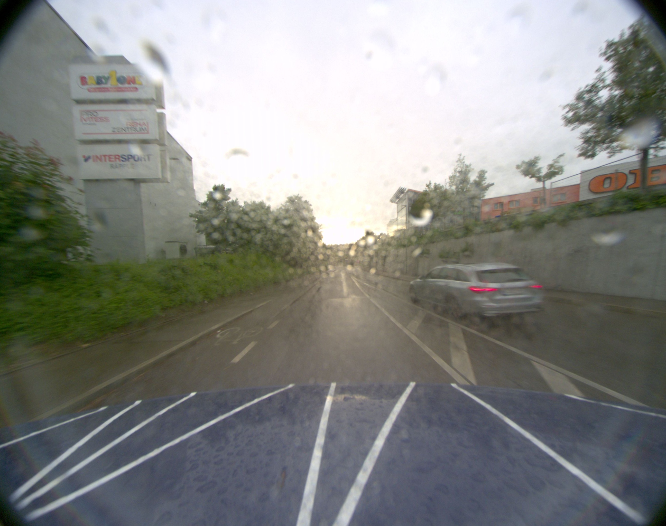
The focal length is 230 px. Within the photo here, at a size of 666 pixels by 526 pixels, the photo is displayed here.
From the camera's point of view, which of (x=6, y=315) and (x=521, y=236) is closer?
(x=6, y=315)

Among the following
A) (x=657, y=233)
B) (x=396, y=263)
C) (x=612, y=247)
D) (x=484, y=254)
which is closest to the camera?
(x=657, y=233)

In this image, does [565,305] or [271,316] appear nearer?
[565,305]

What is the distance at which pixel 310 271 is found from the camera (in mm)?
38650

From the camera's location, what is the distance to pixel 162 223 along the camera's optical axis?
764 inches

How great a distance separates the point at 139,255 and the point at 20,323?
5.91 meters

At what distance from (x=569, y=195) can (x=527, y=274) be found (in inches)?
1553

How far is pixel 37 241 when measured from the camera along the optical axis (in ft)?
14.7

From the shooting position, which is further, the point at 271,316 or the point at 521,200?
the point at 521,200

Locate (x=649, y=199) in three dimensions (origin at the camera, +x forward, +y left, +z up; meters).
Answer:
(6.90, -9.29, 1.95)

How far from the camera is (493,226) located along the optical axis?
45.2ft

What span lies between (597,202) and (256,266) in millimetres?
17271

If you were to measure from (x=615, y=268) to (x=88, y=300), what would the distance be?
1451 cm

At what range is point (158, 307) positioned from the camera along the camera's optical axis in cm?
661

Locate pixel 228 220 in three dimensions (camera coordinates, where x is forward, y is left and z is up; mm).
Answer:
(20389, 9252, 3902)

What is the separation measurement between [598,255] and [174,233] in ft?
90.1

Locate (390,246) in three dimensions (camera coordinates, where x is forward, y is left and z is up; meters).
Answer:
(40.45, -9.74, 3.36)

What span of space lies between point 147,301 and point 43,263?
85.2 inches

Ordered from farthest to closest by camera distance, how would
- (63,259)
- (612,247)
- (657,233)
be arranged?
(612,247) → (657,233) → (63,259)

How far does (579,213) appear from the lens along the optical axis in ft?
28.8

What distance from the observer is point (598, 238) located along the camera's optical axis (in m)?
7.94

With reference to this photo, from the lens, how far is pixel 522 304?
414 cm

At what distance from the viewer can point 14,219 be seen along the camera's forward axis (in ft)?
14.6
